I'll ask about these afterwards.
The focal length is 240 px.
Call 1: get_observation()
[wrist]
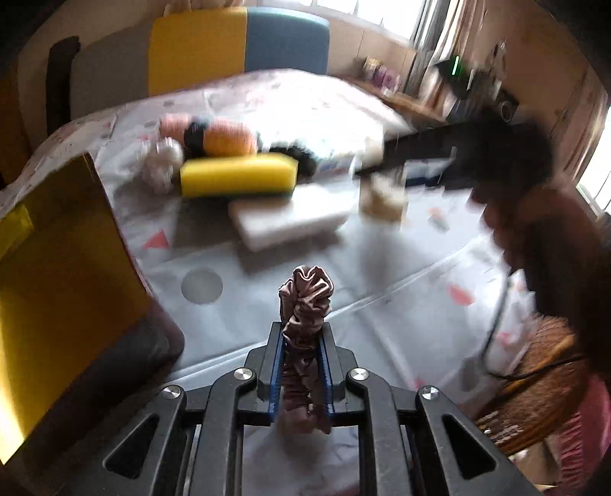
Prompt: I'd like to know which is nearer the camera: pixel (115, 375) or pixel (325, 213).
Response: It's pixel (115, 375).

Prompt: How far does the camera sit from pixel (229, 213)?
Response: It's 0.191 m away.

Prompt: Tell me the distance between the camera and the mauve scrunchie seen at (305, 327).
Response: The camera is 0.105 m from the mauve scrunchie seen at (305, 327).

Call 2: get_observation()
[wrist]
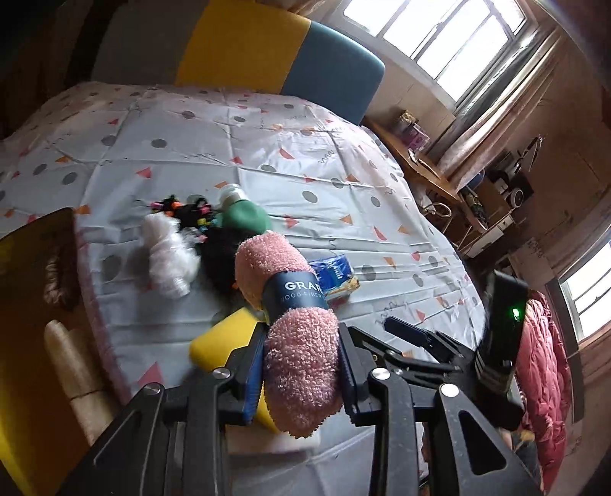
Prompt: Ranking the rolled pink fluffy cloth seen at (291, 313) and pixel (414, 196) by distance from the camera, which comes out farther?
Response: Pixel (414, 196) is further away.

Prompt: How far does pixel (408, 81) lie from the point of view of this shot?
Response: 0.920 m.

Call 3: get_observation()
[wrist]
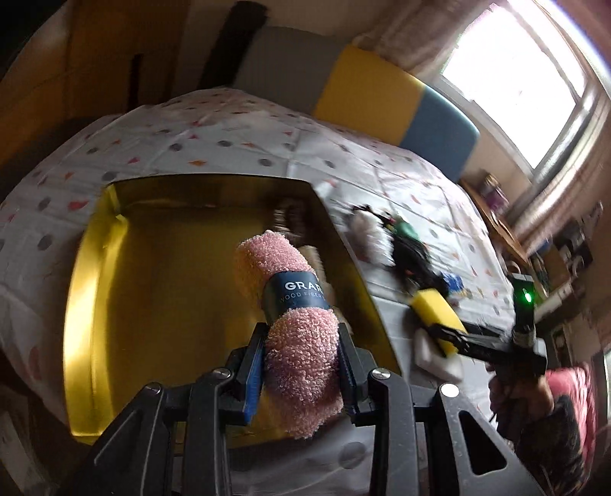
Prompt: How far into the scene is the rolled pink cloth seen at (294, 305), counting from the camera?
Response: Somewhere near 0.113 m.

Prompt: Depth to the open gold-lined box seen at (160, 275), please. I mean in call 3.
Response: Maybe 0.217 m.

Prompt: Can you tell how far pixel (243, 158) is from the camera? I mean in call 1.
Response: Roughly 0.208 m from the viewpoint.

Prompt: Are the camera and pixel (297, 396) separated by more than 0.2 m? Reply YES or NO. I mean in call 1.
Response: NO.

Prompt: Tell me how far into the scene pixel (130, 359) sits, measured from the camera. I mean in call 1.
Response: It's about 0.088 m away.

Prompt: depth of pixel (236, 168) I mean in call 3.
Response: The depth is 0.369 m.

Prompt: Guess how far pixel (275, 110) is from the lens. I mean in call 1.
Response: Roughly 0.424 m.

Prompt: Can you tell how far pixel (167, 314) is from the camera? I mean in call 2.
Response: 0.199 m.

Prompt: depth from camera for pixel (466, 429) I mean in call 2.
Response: About 0.046 m from the camera.

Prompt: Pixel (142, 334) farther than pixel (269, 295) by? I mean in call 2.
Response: The gap is 0.052 m.

